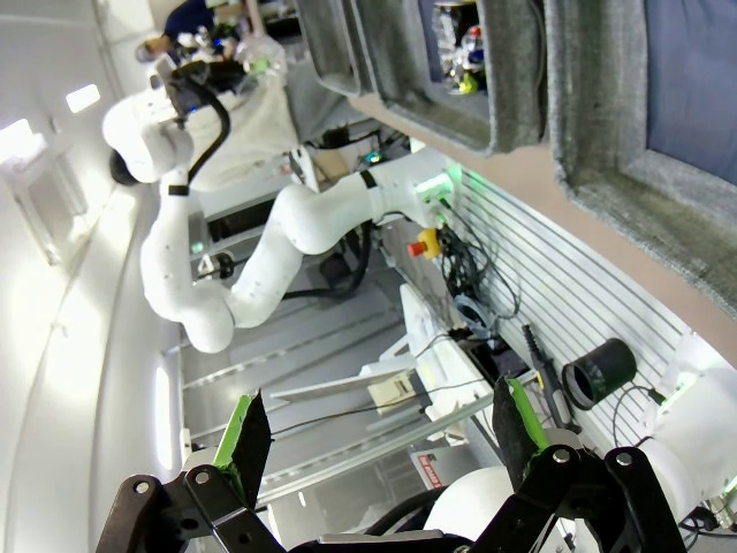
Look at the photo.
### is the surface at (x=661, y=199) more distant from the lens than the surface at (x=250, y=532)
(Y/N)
Y

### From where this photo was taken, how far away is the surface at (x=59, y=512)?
Somewhere near 132.2 cm.

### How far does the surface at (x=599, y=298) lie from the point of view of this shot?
I'd estimate 59.8 cm.

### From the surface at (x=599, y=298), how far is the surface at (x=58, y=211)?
They're about 310.9 cm apart.

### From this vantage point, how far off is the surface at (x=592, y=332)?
Its depth is about 64.4 cm.

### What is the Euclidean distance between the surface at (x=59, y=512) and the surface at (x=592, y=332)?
That's roughly 212.0 cm.

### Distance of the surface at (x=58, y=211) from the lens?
Roughly 233.5 cm.

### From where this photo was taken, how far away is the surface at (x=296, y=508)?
Depth: 259.7 cm.

